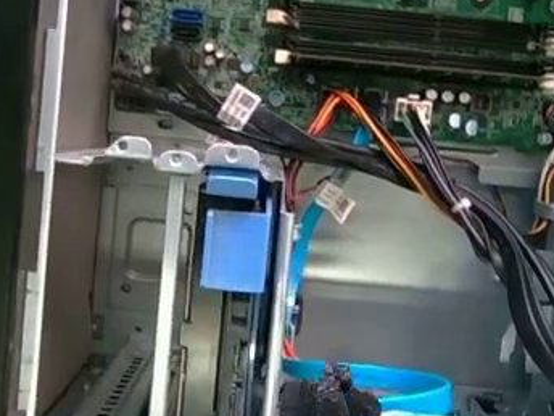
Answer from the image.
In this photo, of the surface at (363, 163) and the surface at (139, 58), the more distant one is the surface at (139, 58).
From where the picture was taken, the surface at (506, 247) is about 28.6 centimetres away.
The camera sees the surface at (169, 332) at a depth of 21.7 centimetres.
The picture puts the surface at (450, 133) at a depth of 34.6 centimetres.
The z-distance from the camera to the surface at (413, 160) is 30.4 centimetres.
